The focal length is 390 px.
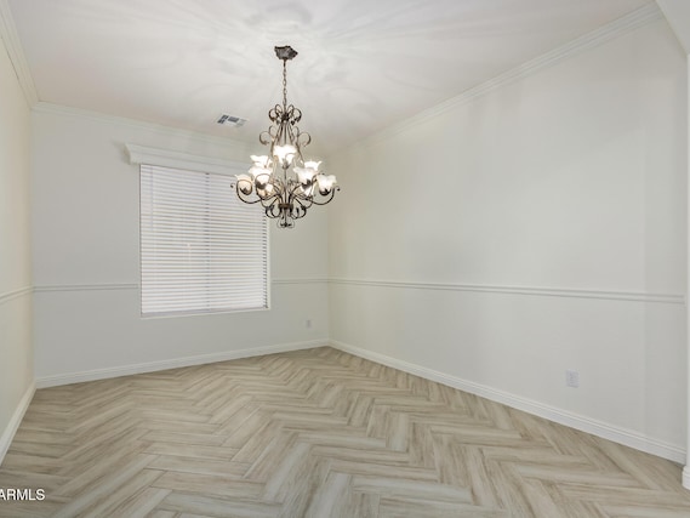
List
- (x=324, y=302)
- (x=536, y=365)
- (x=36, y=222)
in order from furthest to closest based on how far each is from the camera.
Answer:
(x=324, y=302) > (x=36, y=222) > (x=536, y=365)

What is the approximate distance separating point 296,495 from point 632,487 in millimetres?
1762

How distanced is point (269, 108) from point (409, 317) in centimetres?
259

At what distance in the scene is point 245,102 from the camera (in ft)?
12.3

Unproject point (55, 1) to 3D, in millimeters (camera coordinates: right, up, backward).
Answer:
(-1732, 1537, -2327)

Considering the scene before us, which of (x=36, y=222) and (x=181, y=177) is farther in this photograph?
(x=181, y=177)

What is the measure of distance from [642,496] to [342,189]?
13.8 ft

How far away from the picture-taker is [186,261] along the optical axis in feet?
15.0

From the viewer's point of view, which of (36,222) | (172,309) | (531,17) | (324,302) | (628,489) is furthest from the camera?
(324,302)

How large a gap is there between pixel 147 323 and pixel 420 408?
9.97 feet

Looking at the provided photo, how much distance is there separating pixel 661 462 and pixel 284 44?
3604 mm

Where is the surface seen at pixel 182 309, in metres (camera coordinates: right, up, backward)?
(-1.91, -0.60, -4.57)

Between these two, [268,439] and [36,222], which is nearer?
[268,439]

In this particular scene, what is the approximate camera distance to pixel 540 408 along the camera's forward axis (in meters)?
2.97

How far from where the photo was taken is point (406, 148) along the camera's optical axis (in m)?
4.20

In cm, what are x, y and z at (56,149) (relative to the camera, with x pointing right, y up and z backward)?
(-282, 107, -381)

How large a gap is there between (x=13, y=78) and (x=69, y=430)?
268 cm

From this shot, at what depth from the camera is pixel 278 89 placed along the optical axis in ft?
11.4

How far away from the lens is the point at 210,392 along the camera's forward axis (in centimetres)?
357

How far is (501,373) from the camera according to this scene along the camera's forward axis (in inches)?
129

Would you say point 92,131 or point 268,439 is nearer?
point 268,439

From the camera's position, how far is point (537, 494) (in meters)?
1.98

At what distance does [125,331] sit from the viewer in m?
4.14
